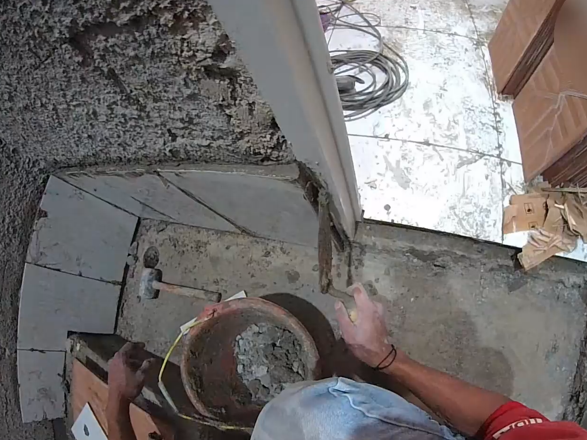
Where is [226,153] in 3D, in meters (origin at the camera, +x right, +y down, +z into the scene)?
(-0.083, -0.082, 0.343)

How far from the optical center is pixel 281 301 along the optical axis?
0.752 metres

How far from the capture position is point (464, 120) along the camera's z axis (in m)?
0.607

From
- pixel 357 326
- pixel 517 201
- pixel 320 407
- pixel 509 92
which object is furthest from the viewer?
pixel 509 92

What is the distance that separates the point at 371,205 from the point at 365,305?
244 mm

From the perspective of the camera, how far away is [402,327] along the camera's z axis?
0.610m

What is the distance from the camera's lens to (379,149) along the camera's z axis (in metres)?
0.641

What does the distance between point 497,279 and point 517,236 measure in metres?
0.134

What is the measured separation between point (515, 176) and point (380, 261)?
40.2 centimetres

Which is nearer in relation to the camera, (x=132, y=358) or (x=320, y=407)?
(x=320, y=407)

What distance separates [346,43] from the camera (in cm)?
80.1

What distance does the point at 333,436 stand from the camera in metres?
0.189

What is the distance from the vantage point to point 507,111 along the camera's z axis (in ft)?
1.935

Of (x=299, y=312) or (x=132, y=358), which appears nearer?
(x=132, y=358)

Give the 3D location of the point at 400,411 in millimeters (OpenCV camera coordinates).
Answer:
(113, 205, 247)

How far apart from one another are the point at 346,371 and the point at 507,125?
0.760 metres

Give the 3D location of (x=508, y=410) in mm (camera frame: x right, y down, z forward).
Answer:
(291, 252, 247)

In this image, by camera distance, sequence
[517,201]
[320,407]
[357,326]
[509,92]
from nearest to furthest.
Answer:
[320,407], [357,326], [517,201], [509,92]

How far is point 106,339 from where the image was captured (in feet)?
2.759

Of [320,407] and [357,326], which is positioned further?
[357,326]

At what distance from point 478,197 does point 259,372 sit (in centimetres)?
64.9

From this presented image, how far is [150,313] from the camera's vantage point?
2.836ft

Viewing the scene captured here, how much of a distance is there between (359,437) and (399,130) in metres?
0.639
